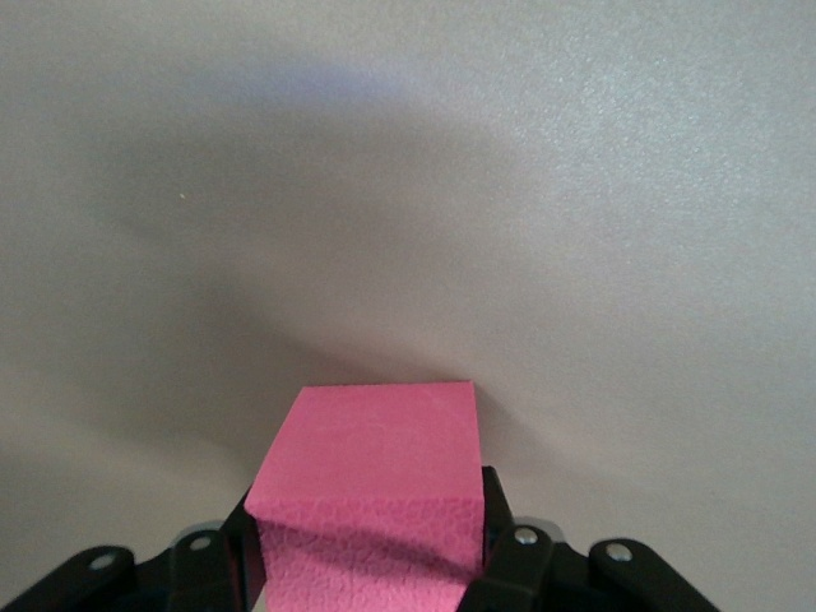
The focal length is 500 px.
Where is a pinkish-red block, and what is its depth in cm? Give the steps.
Pixel: (366, 502)
Endpoints: (247, 497), (482, 497)
Span in pixels = 482 - 247 = 235 px
Actual span ≈ 5.7 cm
Distance = focal length × actual span / span in pixels = 500 × 5.7 / 235 = 12.1 cm
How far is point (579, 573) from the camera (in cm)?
10.6
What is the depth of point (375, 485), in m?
0.12
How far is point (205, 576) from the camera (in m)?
0.10
